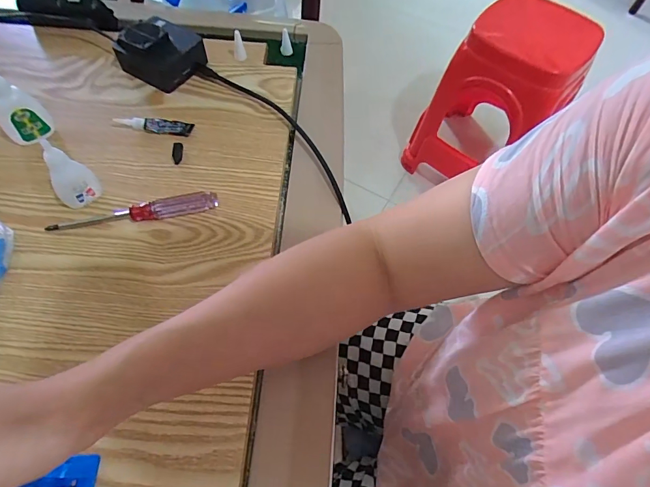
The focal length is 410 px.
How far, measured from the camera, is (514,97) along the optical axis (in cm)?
108.6

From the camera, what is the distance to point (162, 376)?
232 mm

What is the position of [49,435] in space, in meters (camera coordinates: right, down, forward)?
(-0.128, 0.089, 0.188)

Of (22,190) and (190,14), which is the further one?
(190,14)

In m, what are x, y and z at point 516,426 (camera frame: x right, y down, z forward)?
(0.130, 0.124, 0.275)

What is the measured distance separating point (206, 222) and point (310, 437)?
1.091 ft

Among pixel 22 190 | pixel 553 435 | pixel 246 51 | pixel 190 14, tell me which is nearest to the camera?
pixel 553 435

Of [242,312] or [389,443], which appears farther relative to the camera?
[389,443]

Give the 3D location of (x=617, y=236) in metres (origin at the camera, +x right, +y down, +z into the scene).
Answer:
(0.146, -0.003, 0.202)

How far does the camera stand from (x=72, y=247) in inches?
14.46

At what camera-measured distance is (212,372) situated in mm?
253

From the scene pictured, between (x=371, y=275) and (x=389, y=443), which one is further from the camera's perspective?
(x=389, y=443)

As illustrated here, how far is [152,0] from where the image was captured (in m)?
0.603

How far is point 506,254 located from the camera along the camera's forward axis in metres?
0.246

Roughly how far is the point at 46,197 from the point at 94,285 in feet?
0.375

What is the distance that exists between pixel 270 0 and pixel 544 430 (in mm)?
813

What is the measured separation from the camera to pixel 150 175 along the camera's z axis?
0.411 m

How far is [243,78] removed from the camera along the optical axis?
487 mm

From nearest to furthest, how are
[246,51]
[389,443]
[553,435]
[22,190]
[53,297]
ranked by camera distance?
1. [553,435]
2. [53,297]
3. [22,190]
4. [389,443]
5. [246,51]

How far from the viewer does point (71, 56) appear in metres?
0.492

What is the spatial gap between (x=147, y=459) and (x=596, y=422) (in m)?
0.288

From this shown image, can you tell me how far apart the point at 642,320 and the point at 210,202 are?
0.335m

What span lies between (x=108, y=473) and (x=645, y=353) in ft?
1.106
